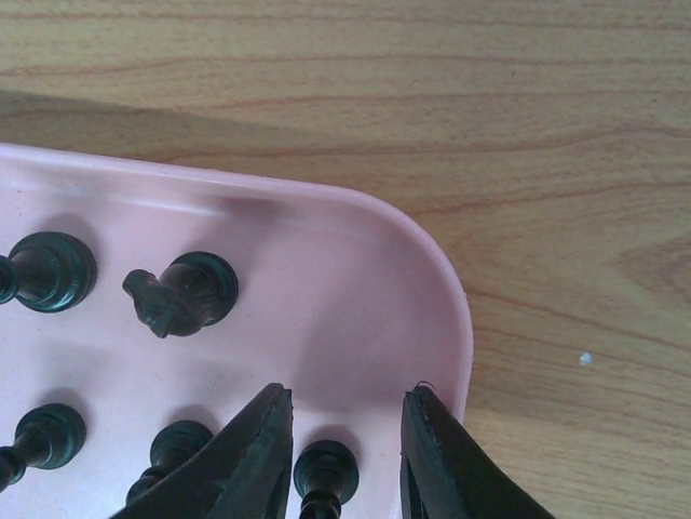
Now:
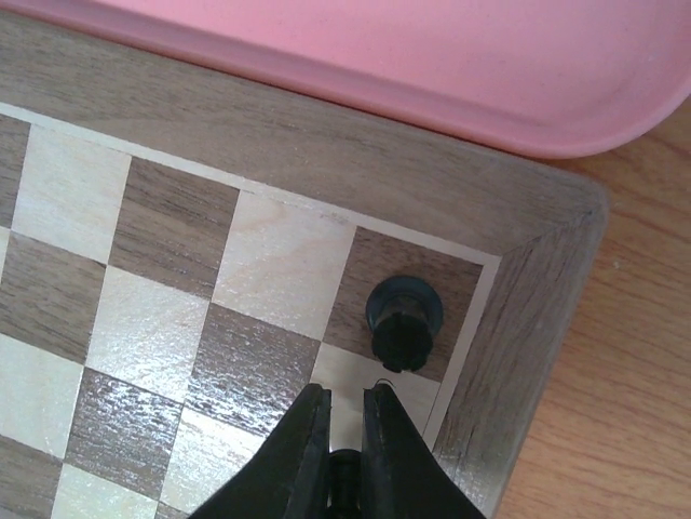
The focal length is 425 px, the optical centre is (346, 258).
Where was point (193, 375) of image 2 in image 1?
out of view
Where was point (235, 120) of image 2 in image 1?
out of view
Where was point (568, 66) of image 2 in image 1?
out of view
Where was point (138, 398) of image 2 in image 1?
out of view
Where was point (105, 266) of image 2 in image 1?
out of view
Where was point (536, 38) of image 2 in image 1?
out of view
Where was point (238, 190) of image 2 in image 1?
out of view
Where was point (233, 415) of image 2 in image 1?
out of view
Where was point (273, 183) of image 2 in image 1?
out of view
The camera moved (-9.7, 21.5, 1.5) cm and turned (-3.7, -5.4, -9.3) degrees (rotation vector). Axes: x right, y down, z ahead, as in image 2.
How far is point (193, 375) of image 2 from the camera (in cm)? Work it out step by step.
Match in image 1: out of view, so can't triangulate
Depth ~ 11.1 cm
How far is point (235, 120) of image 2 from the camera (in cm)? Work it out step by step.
Match in image 1: out of view, so can't triangulate
Depth ~ 10.3 cm
